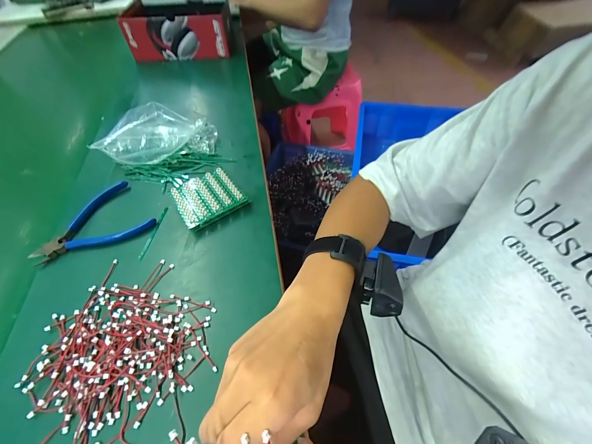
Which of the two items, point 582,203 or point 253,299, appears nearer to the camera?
point 582,203

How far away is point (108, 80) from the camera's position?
116.1 cm

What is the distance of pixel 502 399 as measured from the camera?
0.842 feet

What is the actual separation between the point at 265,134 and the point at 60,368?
959 mm

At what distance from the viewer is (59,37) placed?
1.061 m

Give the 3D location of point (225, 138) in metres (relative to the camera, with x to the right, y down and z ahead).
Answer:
(-0.130, -0.154, 0.489)

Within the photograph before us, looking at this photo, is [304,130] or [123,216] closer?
[123,216]

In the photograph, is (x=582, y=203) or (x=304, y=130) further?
(x=304, y=130)

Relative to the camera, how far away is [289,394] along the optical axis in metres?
0.160

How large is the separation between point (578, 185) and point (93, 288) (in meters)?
0.475

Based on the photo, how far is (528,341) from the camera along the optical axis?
23.2cm

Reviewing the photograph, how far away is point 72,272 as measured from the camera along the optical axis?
1.070ft

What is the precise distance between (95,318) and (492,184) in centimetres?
43.5

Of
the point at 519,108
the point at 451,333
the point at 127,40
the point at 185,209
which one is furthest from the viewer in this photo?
the point at 127,40

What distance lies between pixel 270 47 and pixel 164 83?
0.682 metres

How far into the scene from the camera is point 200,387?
0.255 meters

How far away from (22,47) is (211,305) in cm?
146.3

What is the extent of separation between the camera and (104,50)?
109.6 cm

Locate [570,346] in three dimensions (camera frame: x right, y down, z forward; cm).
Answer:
(21.2, 9.6, 20.5)

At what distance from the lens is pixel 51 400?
0.247 metres

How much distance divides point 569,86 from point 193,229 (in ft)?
1.308

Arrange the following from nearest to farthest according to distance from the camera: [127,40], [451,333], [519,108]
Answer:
[519,108]
[451,333]
[127,40]

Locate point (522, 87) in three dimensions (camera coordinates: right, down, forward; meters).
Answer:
(0.194, -0.115, 0.227)
